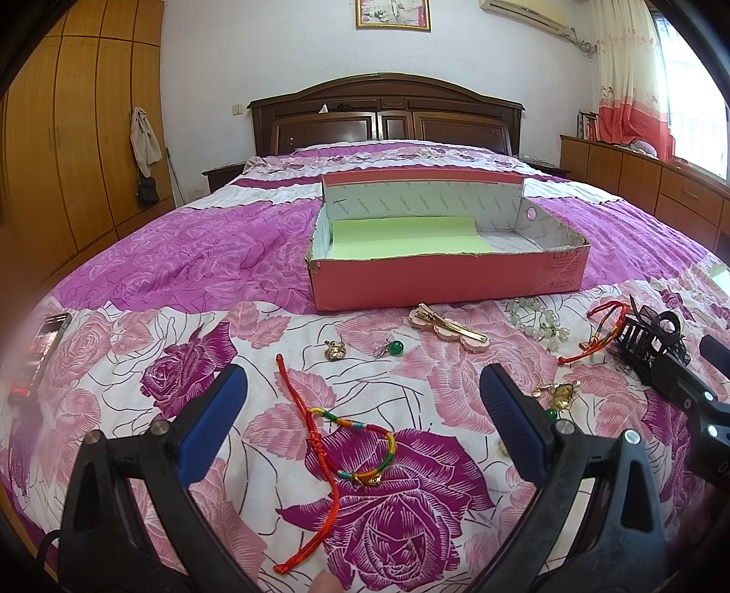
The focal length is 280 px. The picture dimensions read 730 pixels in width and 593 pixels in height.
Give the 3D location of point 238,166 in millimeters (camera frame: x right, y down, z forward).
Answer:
(-807, -823, 1597)

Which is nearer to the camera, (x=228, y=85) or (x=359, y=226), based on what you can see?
(x=359, y=226)

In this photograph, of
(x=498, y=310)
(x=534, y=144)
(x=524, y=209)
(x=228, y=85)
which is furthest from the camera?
(x=534, y=144)

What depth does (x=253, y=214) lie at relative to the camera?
49.2cm

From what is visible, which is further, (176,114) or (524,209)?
(176,114)

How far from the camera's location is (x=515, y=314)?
0.210 m

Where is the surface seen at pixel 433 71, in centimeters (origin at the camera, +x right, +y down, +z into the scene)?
(53.1, -160.7, 153.8)

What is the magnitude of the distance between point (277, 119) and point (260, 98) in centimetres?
24.9

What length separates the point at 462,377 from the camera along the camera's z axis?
0.163 metres

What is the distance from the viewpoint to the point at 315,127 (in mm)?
1688

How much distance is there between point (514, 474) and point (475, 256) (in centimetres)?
15.3

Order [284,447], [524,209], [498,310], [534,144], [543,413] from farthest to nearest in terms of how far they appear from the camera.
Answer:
[534,144], [524,209], [498,310], [284,447], [543,413]

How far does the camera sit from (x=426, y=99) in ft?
5.356

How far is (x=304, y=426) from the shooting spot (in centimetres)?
13.8

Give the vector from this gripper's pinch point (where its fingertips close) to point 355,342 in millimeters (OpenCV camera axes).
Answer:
(-4, 2, 67)

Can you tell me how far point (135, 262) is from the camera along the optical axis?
0.336m

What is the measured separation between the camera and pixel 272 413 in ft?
0.476

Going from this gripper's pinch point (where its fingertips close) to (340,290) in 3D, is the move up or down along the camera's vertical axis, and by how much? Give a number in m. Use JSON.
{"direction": "up", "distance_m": 0.035}

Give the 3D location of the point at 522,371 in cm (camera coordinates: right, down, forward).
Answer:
(10.9, 5.4, 16.1)

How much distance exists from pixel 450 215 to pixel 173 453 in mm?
375

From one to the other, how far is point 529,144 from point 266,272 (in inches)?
95.03

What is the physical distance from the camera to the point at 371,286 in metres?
0.218

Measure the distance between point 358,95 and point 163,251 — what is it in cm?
185.0

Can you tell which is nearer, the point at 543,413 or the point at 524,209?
the point at 543,413

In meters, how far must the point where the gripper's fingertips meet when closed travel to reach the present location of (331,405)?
0.041

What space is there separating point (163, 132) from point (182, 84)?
1.471 feet

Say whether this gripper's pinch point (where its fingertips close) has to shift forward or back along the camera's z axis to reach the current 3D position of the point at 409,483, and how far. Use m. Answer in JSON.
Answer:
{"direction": "back", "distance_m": 0.025}
